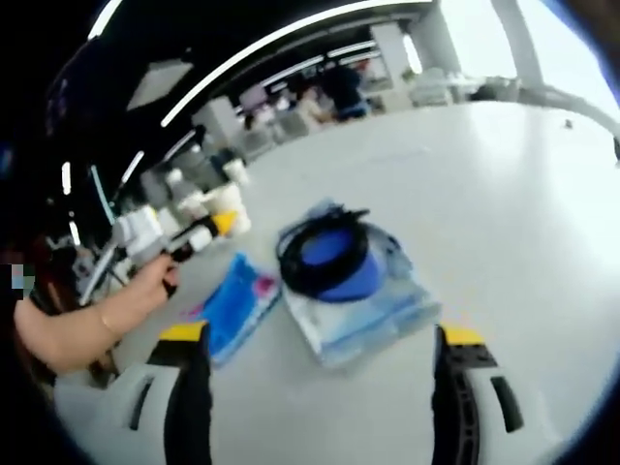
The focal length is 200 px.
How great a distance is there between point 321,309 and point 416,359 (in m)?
0.096

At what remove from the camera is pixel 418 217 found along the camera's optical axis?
23.4cm

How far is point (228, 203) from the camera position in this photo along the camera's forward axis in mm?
306

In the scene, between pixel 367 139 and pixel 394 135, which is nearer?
pixel 394 135

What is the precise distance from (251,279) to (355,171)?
11.49 inches

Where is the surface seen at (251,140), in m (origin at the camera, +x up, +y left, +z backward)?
(1.350, 0.940, -2.577)

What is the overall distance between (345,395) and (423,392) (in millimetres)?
58

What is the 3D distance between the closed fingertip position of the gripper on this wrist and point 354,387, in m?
0.060

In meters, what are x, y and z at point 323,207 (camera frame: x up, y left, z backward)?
(0.040, -0.007, -0.286)

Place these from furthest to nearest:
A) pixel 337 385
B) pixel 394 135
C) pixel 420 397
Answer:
pixel 394 135
pixel 337 385
pixel 420 397

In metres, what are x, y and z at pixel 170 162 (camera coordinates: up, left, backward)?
(1.858, 3.667, -3.935)

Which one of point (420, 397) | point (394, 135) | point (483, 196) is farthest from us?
point (394, 135)

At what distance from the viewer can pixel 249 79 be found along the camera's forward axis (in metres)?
3.878

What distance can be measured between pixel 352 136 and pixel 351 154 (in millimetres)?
204

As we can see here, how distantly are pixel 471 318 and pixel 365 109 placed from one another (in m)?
2.660

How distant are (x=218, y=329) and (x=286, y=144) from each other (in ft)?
3.237

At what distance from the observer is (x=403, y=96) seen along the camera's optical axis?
222.7cm

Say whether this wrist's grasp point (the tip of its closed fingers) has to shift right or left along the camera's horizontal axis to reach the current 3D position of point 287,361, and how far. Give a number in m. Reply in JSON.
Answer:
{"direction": "left", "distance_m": 0.039}

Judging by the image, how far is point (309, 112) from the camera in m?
2.206

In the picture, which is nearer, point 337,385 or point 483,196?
point 337,385

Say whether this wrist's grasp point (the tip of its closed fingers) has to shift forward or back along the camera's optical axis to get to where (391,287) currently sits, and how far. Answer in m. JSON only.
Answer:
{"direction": "forward", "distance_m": 0.043}

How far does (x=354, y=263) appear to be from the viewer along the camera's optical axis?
197mm

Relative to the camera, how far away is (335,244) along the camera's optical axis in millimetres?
235

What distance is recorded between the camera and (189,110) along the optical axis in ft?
12.161

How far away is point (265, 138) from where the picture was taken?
255.2 cm

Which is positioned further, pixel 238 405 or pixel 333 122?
pixel 333 122

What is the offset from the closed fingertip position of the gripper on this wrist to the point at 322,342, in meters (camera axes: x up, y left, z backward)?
(-0.027, 0.008, -0.019)
